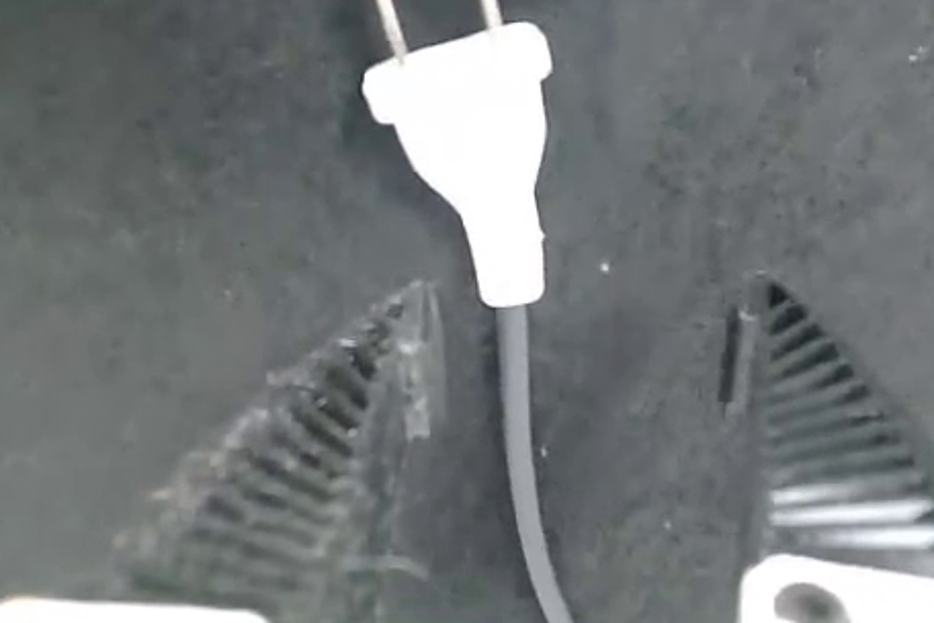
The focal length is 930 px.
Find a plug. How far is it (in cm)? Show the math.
Position in the image: (461, 101)
Edges: (378, 119), (546, 123)
Size in the image = sqrt((546 - 378)**2 + (123 - 119)**2) = 168 px
True size ~ 2.3 cm
Distance = focal length * true size / size in the image = 930 * 2.3 / 168 = 12.7 cm
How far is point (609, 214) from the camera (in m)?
0.14
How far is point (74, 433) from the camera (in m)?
0.13
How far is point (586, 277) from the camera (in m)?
0.14
